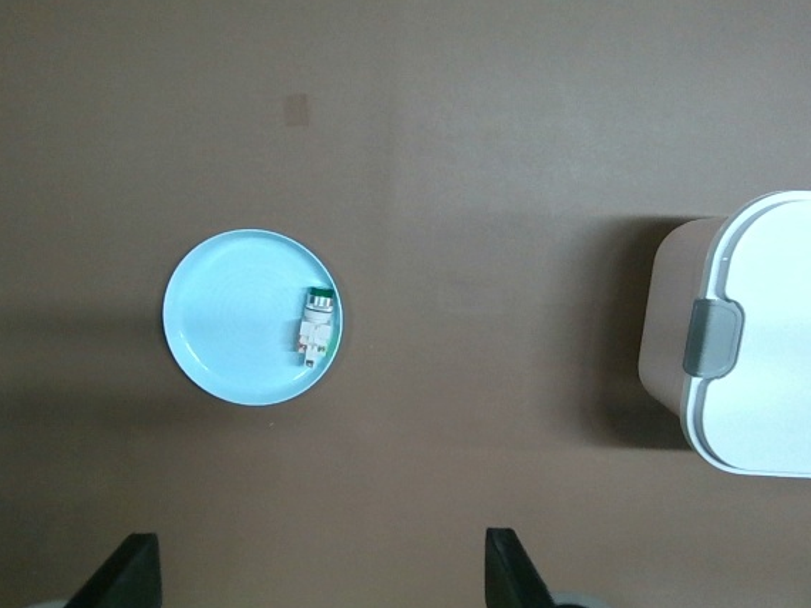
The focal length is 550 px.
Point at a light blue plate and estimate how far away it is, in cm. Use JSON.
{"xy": [234, 301], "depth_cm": 58.0}
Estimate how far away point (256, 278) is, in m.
0.576
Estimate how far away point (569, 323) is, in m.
0.594
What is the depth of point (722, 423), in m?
0.456
